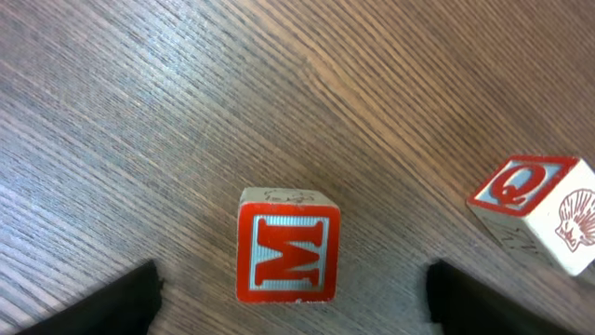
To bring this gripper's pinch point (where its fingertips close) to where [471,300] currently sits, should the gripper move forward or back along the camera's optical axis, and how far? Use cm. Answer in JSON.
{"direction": "back", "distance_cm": 2.5}

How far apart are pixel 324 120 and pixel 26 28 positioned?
0.11 m

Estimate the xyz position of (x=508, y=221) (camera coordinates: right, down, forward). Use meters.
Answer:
(0.077, 0.020, 0.110)

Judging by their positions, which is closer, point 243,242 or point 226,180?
point 243,242

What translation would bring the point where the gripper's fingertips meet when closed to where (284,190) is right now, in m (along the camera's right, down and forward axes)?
(-0.005, -0.025, 0.020)

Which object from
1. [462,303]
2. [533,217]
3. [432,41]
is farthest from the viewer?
[432,41]

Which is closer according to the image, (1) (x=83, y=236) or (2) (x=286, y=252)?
(2) (x=286, y=252)

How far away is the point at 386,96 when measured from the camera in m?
0.12

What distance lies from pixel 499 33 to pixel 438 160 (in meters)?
0.06

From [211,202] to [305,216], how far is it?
0.149 ft

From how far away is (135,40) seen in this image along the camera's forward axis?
10.8cm

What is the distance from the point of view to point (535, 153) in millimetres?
132

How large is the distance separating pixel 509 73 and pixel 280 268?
125 millimetres

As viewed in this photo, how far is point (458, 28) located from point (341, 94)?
0.06 metres

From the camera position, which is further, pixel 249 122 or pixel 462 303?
pixel 249 122

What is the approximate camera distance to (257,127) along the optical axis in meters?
0.12

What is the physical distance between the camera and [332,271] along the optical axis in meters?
0.09

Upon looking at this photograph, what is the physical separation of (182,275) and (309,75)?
0.301ft

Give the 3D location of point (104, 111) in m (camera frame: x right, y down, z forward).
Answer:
(-0.071, -0.021, 0.109)

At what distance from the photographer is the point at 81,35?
0.11 m

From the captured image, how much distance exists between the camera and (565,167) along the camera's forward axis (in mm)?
103

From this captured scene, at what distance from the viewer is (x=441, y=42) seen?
123 mm

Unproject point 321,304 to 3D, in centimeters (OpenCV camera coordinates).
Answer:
(0.9, 5.7, 12.5)

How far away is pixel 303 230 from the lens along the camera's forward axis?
0.09 meters

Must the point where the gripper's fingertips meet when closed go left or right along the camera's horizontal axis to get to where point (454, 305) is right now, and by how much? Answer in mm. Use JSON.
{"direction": "right", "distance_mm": 42}

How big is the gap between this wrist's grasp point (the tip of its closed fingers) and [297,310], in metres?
0.04

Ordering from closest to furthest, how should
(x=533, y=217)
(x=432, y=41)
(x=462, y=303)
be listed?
(x=462, y=303) < (x=533, y=217) < (x=432, y=41)
